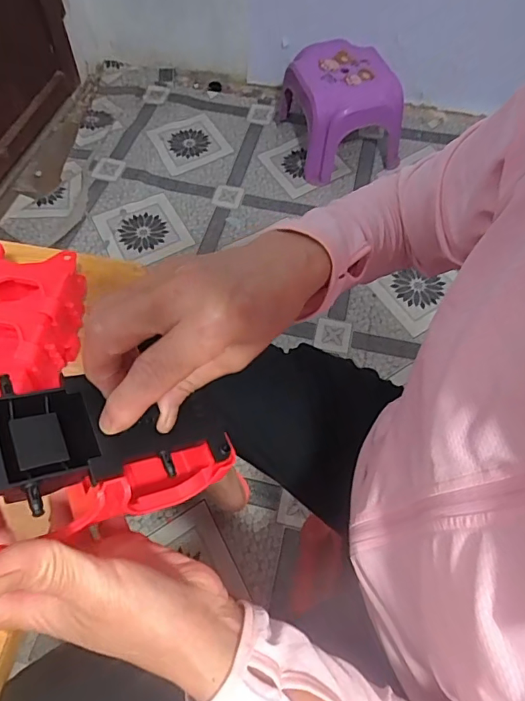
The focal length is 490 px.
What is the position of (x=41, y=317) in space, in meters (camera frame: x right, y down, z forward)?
(-0.183, -0.027, 0.403)

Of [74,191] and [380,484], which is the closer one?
[380,484]

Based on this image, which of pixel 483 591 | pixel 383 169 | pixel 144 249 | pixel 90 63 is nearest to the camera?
pixel 483 591

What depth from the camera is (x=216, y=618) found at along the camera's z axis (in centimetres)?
24.3

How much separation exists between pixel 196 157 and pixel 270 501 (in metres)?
1.092

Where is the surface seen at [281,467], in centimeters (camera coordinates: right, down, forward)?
(2.3, 14.2, 59.8)

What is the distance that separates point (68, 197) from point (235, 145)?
0.548 metres

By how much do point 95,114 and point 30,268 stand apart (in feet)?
4.647

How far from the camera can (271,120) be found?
161.9 centimetres

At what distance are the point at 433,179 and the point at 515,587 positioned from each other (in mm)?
256

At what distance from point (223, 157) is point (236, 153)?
4.3cm

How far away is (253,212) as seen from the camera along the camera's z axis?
1.409 meters

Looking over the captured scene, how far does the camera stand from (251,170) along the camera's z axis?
4.925ft

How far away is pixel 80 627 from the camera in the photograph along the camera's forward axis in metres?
0.212

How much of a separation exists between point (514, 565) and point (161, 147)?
157.1cm

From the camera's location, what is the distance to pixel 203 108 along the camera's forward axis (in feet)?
5.408

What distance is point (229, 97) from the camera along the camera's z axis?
166.6 centimetres

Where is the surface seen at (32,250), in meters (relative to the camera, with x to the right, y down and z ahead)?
(-0.259, -0.113, 0.547)

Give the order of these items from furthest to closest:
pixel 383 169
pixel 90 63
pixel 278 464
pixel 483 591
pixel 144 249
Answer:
1. pixel 90 63
2. pixel 383 169
3. pixel 144 249
4. pixel 278 464
5. pixel 483 591

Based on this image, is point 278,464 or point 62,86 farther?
point 62,86

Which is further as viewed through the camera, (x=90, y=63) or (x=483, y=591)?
(x=90, y=63)

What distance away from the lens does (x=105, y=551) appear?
27.0cm

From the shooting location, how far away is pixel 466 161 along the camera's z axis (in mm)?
313
